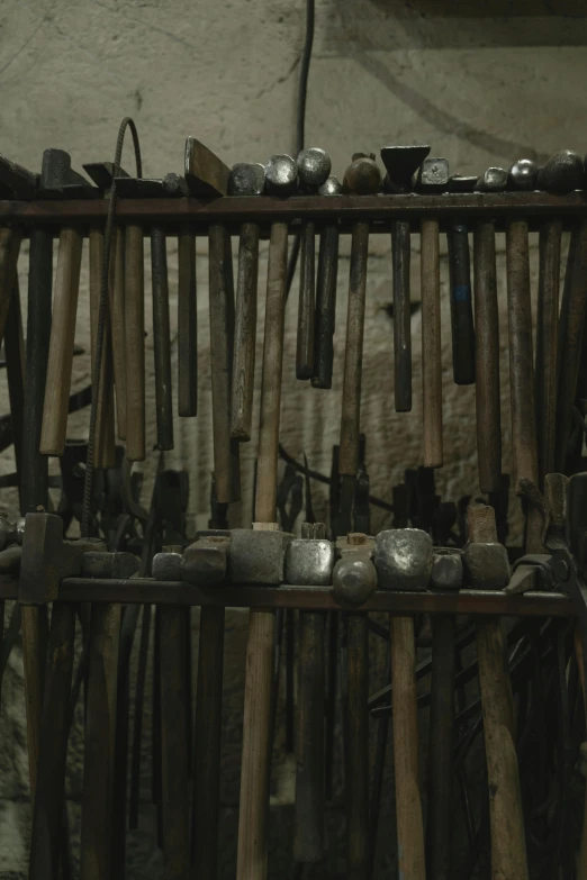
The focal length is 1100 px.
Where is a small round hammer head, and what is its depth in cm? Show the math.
Pixel: (404, 559)
Edge pixels: (402, 528), (405, 589)
Apparent span = √((405 − 402)² + (589 − 528)²) = 61 px
Actual span ≈ 7.5 cm
Distance from the camera = focal length × actual span / apparent span = 1100 × 7.5 / 61 = 135.2 cm
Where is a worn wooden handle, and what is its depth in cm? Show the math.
Pixel: (271, 375)
Edge pixels: (264, 522), (280, 223)
Apparent span = √((280 − 264)² + (522 − 223)²) = 299 px
Actual span ≈ 44.5 cm
Distance from the camera = focal length × actual span / apparent span = 1100 × 44.5 / 299 = 163.7 cm
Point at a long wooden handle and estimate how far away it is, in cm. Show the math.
Pixel: (522, 371)
Edge pixels: (515, 220), (531, 551)
Apparent span = √((531 − 515)² + (551 − 220)²) = 331 px
Actual span ≈ 48.6 cm
Distance from the camera = focal length × actual span / apparent span = 1100 × 48.6 / 331 = 161.5 cm
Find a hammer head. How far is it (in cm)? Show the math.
Pixel: (258, 556)
Edge pixels: (228, 562), (286, 550)
Apparent span = √((286 − 228)² + (562 − 550)²) = 59 px
Actual span ≈ 7.3 cm
Distance from the camera = focal length × actual span / apparent span = 1100 × 7.3 / 59 = 136.1 cm
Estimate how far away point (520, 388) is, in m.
1.605
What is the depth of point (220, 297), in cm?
167.6
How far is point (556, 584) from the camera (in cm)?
137.3
